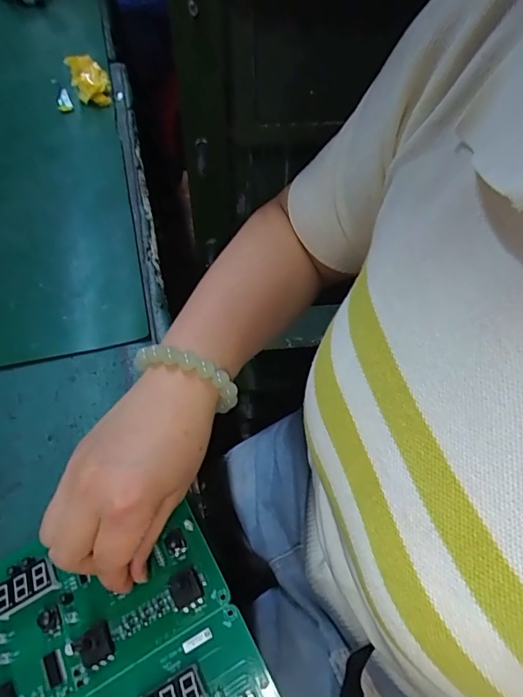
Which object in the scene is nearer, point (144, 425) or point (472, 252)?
point (472, 252)

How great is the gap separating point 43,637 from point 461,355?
302 mm

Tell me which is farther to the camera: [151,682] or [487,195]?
[151,682]

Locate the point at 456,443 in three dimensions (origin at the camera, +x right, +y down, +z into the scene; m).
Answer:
(0.083, 0.040, 0.202)

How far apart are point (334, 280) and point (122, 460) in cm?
24.1

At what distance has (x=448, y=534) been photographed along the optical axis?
0.650ft

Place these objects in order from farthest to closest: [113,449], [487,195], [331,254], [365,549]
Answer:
[331,254], [113,449], [365,549], [487,195]

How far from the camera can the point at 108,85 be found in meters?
0.67

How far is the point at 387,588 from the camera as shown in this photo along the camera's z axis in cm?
21.6

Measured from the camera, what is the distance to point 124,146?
606 millimetres

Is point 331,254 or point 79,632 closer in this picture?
point 79,632

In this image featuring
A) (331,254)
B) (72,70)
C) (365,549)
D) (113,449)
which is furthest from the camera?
(72,70)

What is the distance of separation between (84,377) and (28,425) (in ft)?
0.19

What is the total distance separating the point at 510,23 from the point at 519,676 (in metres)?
0.26

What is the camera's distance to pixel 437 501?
20.4 centimetres

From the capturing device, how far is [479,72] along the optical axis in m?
0.21

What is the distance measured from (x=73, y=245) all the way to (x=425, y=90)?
0.41 m

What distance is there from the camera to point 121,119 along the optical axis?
2.090 ft

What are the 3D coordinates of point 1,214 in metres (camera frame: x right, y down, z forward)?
(-0.305, -0.157, 0.559)

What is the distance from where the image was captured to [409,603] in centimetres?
20.6

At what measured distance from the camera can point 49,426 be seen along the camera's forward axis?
400 mm

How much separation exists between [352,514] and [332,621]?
23.6 centimetres

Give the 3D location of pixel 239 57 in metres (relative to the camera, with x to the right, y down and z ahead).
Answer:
(-0.018, -0.228, 0.373)
